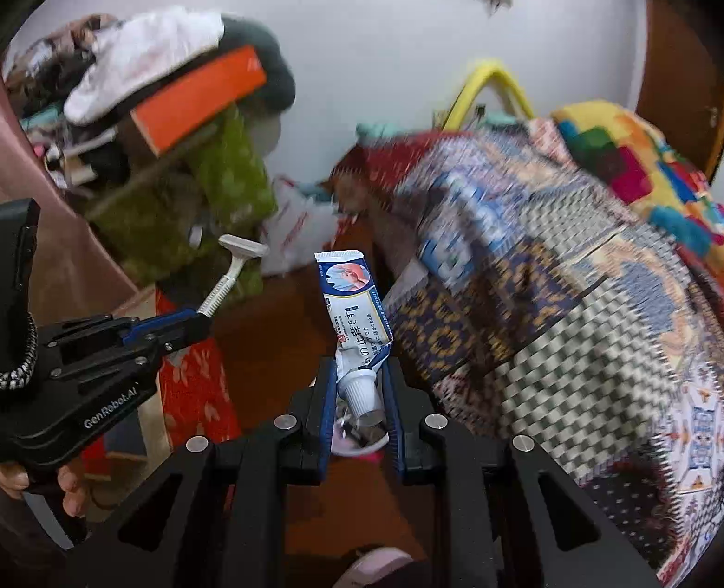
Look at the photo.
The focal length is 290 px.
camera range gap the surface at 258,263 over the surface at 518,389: 24.6 inches
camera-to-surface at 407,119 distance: 40.7 inches
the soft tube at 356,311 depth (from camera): 5.5 inches
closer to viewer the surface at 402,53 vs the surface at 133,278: The surface at 133,278
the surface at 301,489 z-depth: 22.5 inches
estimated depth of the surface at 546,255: 12.2 inches
